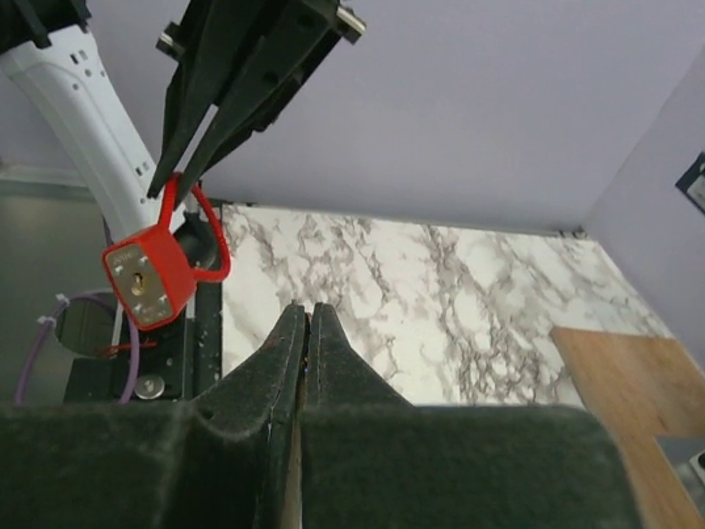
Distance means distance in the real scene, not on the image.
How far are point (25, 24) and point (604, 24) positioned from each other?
75.2cm

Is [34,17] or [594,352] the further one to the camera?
[594,352]

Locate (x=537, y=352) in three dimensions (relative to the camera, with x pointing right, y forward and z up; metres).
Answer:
(0.258, 0.731, -0.122)

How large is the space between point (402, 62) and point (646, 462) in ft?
1.99

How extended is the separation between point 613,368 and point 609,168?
412mm

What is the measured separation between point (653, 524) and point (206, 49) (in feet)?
2.10

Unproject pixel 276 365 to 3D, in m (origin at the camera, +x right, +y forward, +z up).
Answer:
(-0.014, 0.097, -0.019)

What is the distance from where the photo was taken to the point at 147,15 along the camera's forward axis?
0.63 m

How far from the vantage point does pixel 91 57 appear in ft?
1.37

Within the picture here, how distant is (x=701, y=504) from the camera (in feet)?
1.96

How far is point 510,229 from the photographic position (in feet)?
3.27

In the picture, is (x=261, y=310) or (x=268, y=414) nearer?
(x=268, y=414)

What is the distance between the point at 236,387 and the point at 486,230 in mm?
880

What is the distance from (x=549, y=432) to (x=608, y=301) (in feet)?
3.06

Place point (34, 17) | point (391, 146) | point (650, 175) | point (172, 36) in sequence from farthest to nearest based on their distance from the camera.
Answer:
point (650, 175) > point (391, 146) > point (34, 17) > point (172, 36)

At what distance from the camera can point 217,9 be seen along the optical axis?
0.737 feet

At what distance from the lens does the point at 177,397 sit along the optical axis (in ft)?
1.74

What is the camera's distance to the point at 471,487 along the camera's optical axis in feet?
0.10

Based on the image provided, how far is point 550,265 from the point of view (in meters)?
0.90

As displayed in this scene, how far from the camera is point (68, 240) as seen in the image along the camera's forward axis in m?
0.64

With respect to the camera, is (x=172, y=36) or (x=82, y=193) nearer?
(x=172, y=36)

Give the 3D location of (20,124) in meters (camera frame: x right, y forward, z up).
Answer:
(-0.456, 0.679, 0.193)

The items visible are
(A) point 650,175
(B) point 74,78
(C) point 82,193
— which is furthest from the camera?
(A) point 650,175
